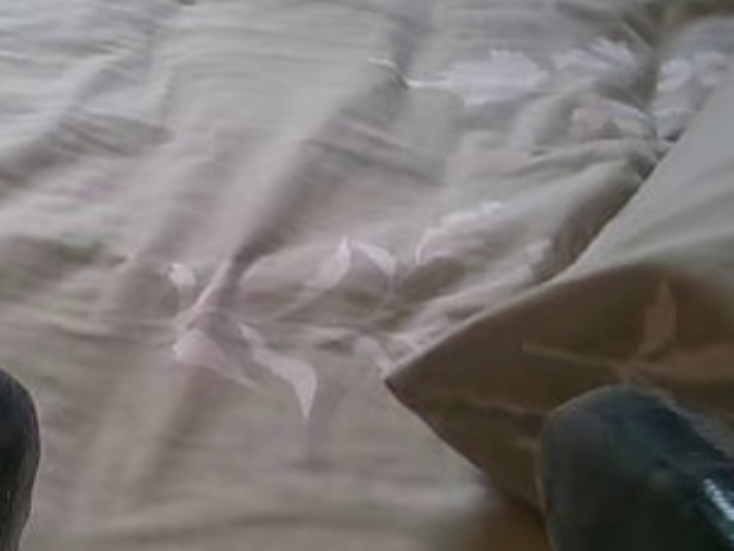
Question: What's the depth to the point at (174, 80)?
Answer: around 50.7 centimetres

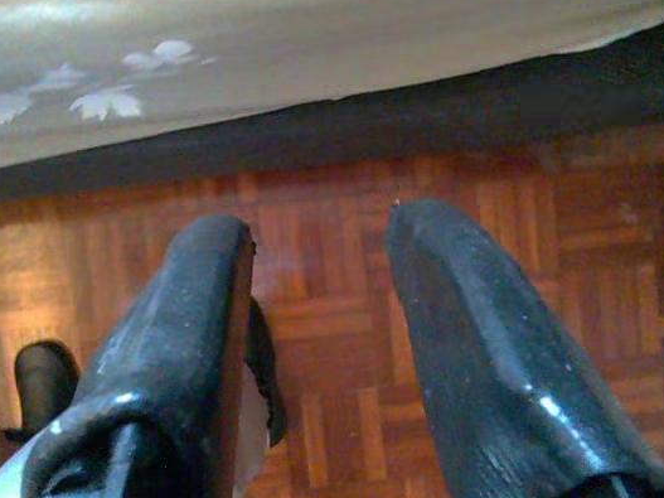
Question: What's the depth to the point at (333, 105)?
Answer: around 38.9 centimetres

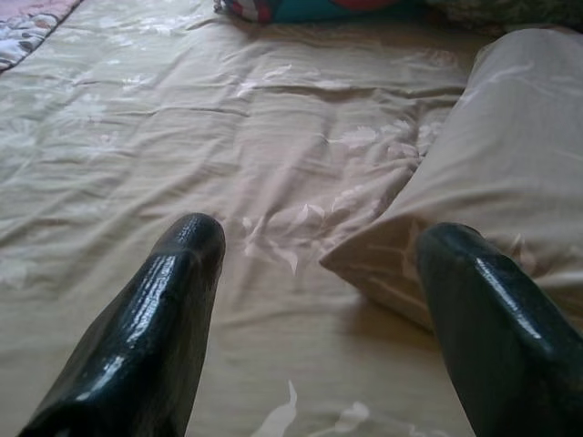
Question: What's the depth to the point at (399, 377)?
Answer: around 31.0 centimetres

